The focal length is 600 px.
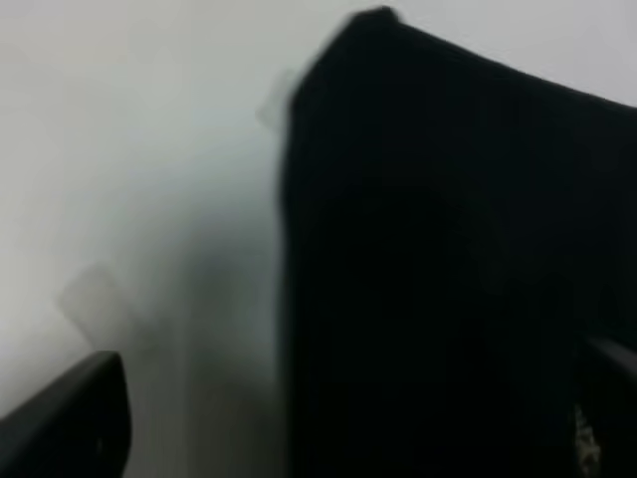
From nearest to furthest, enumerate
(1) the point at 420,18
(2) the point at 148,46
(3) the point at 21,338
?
(3) the point at 21,338
(2) the point at 148,46
(1) the point at 420,18

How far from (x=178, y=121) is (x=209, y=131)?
0.01 m

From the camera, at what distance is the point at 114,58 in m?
0.20

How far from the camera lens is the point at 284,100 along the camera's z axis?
23.0 centimetres

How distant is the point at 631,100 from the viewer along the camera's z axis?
0.40m

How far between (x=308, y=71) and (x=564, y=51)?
0.20m

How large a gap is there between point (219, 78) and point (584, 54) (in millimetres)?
265

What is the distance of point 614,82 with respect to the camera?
0.39 meters

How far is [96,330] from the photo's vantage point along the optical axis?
6.86 inches

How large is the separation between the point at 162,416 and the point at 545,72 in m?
0.28

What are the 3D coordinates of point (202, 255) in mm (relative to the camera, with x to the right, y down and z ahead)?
(-37, 6, 195)

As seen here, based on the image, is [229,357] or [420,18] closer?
[229,357]

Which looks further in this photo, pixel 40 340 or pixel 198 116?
pixel 198 116

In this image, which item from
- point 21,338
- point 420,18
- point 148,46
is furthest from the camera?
point 420,18

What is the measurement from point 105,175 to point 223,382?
0.07 m

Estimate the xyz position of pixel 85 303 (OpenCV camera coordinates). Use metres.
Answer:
(-0.066, 0.019, 0.174)

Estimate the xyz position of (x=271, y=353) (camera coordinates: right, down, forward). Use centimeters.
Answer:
(-1.5, 3.9, 20.3)

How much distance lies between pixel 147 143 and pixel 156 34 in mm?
41

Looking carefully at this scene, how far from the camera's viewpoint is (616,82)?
1.284 ft

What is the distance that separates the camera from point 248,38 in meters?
0.23

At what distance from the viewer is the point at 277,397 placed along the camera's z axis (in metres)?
0.20

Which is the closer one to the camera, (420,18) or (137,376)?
(137,376)

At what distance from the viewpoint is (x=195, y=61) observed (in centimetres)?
21.1
